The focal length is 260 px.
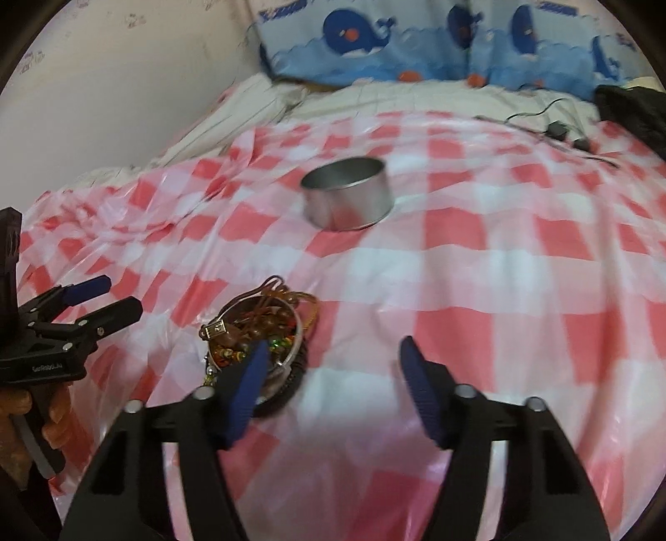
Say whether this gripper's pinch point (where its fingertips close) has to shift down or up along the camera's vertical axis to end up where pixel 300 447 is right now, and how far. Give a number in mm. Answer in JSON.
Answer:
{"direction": "down", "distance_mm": 54}

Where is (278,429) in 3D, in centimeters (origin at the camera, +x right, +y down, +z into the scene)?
(-3.2, 8.6, 12.6)

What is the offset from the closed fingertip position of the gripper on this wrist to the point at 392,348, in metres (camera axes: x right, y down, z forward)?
(0.034, 0.006, 0.022)

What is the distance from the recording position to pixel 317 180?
0.967 ft

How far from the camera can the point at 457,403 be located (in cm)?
6.9

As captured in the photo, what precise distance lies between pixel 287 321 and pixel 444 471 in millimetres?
129

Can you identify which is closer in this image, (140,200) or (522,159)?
(522,159)

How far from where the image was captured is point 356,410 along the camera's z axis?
0.13 meters

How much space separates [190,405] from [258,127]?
63.0cm

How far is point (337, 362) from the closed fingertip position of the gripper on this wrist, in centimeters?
2.8

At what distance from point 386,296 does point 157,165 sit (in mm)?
702

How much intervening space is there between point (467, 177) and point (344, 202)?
15.2 centimetres

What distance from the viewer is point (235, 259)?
0.24m

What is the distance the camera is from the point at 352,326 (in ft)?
0.56

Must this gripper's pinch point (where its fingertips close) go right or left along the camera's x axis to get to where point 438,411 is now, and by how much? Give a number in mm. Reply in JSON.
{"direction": "right", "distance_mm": 32}

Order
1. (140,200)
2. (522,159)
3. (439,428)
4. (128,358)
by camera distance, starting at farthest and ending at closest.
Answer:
(140,200)
(522,159)
(128,358)
(439,428)

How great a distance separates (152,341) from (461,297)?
0.27m

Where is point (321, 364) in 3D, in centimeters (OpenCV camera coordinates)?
(-0.8, 5.3, 15.4)

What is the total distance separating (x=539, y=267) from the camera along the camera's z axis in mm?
148

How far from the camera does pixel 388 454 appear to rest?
10.4cm

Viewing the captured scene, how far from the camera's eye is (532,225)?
173 mm

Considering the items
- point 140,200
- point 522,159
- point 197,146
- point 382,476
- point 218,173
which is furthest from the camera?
point 197,146

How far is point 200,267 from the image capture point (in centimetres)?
23.7

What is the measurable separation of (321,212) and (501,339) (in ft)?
0.67

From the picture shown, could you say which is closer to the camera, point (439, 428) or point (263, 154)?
point (439, 428)

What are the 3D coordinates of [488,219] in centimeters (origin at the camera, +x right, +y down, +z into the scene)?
(13.7, -5.4, 19.5)

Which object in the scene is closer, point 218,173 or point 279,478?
point 279,478
